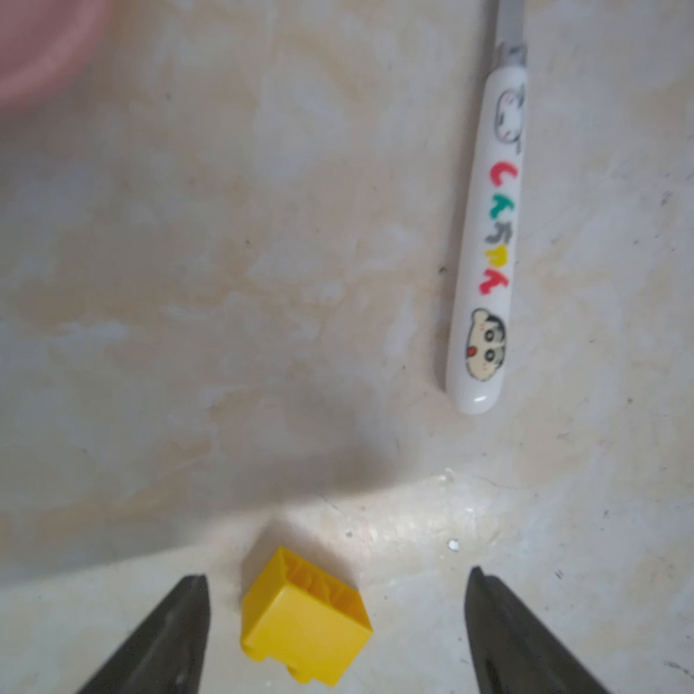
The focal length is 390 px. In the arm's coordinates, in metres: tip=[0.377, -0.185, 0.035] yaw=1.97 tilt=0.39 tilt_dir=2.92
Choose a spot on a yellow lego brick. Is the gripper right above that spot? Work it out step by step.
Yellow lego brick: pixel (305, 625)
Where the gripper would land: (314, 541)
Gap right in the image ≈ -0.005 m
Gap up in the image ≈ -0.015 m
Image right, in the arm's axes = (cos(yaw), sin(yaw)) = (cos(1.97), sin(1.97)) = (-0.389, 0.921)
Image up, in the arm's axes = (-sin(yaw), cos(yaw)) = (-0.921, -0.389)
Move = gap right × image right + gap up × image up = -0.005 × (-0.389, 0.921) + (-0.015) × (-0.921, -0.389) = (0.016, 0.001) m
Goal = tip + move = (0.377, -0.185) + (0.016, 0.001) = (0.393, -0.184) m
Distance to move = √(0.016² + 0.001²) = 0.016 m
Lined up (within 0.02 m)? 0.016 < 0.02, so yes
